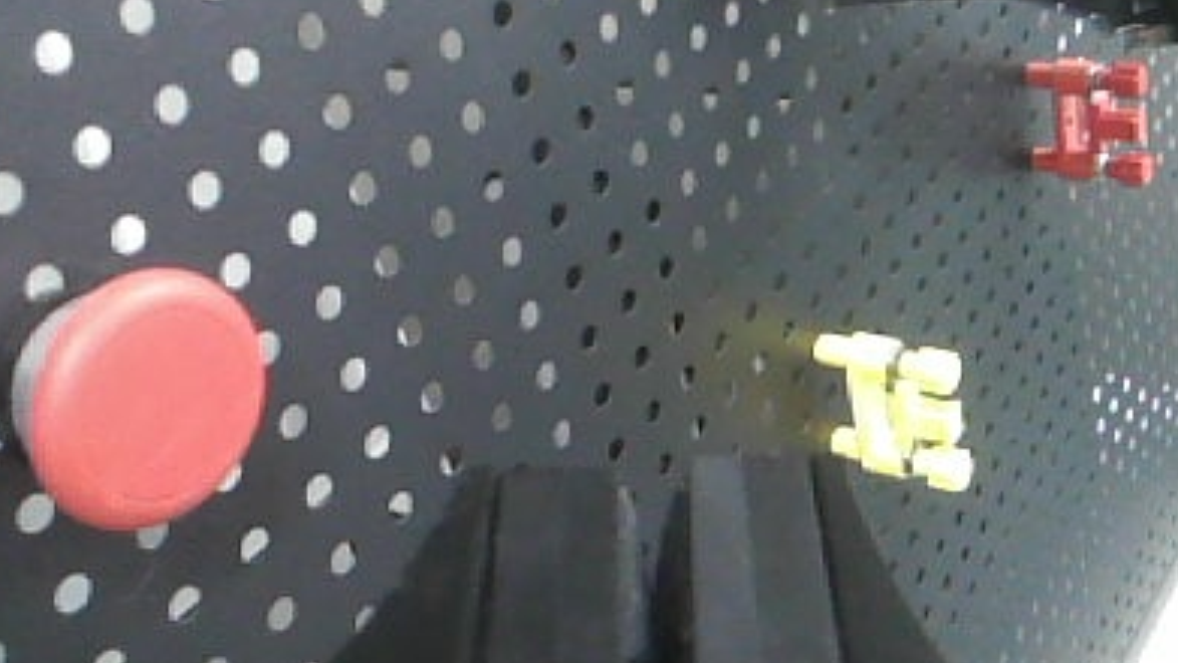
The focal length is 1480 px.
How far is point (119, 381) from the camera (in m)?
0.23
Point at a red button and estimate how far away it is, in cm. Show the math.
Location: (137, 384)
Endpoints: (31, 455), (257, 342)
Size in the image = √((257 - 31)² + (455 - 342)²) = 253 px
True size ≈ 4.0 cm
Distance = focal length · true size / size in the image = 1480 · 4.0 / 253 = 23.4 cm
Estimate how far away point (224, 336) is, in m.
0.24
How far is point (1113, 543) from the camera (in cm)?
66.4
